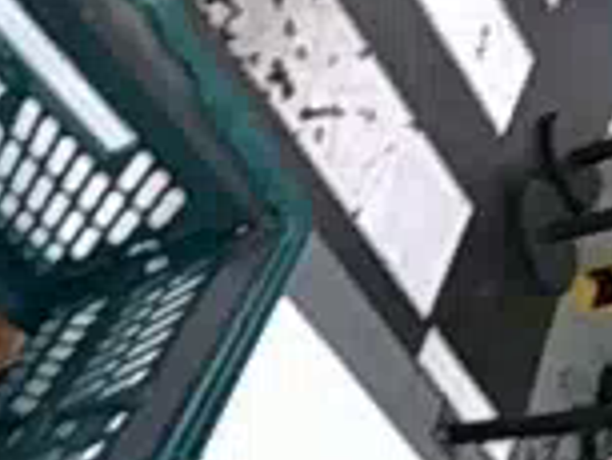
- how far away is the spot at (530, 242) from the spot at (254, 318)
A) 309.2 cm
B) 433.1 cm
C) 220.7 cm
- C
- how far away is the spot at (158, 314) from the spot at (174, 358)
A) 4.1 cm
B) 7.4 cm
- A
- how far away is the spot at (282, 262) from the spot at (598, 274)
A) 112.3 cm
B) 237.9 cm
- B
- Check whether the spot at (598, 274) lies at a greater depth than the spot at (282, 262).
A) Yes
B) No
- A
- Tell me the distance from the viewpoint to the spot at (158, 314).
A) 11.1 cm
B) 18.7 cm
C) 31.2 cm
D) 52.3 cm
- C
